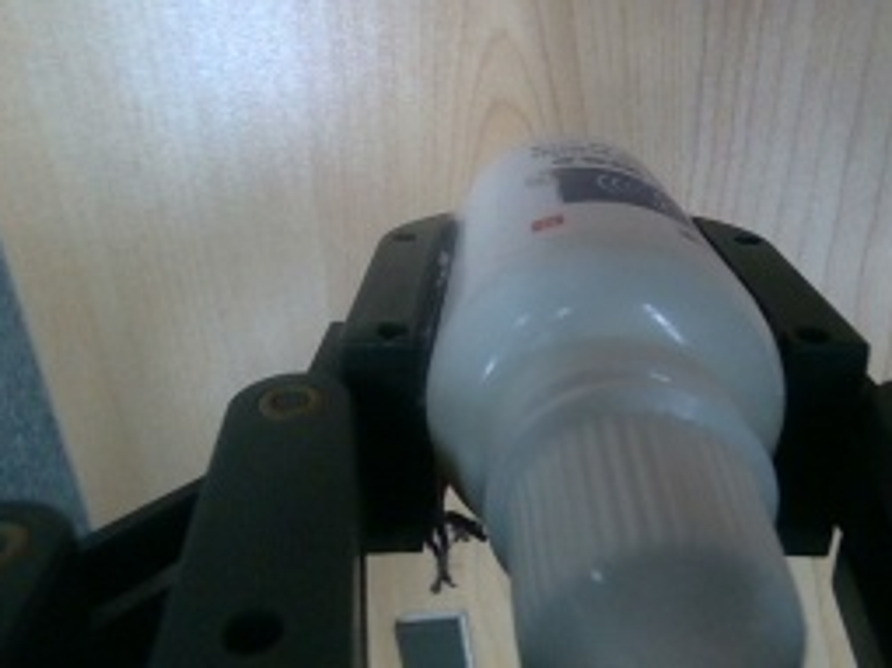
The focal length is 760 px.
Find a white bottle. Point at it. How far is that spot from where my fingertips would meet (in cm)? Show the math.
Where the fingertips would meet: pixel (551, 306), depth: about 11.2 cm
White bottle: pixel (603, 382), depth: about 6.5 cm
Forward = object depth - fingertip depth = 6.5 - 11.2 = -4.7 cm
Right of the fingertips: about 0.1 cm
Down from the fingertips: about 0.3 cm
Straight-line distance = sqrt(forward^2 + right^2 + down^2) = sqrt((-4.7)^2 + 0.1^2 + 0.3^2) = 4.7 cm
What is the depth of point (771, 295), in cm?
8.6
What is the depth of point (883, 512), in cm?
6.8
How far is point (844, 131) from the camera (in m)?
0.178
